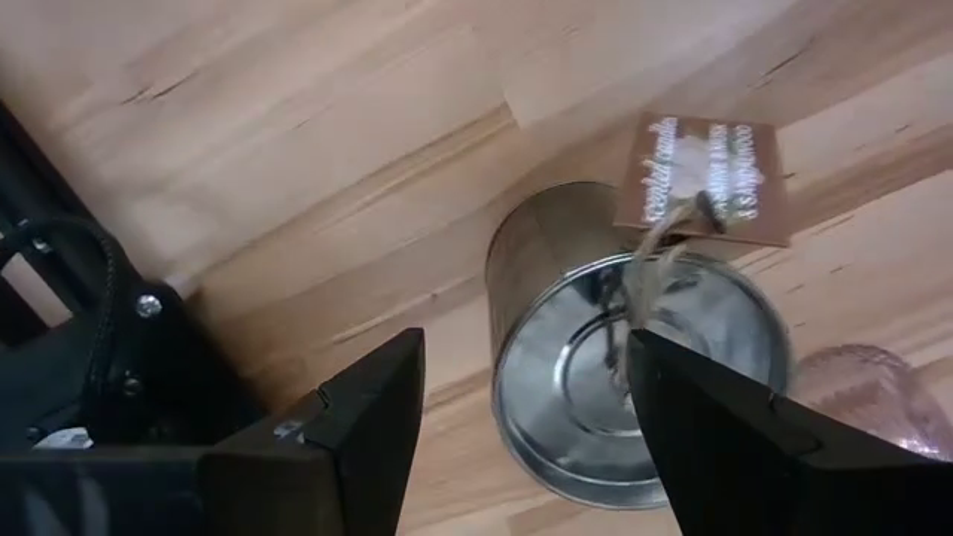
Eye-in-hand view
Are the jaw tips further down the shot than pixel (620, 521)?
No.
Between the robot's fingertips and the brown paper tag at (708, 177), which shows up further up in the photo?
The brown paper tag at (708, 177).
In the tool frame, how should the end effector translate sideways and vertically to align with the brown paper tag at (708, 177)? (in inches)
1.8in to the right; 1.4in up.
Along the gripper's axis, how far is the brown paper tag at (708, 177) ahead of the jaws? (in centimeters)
2.5cm.
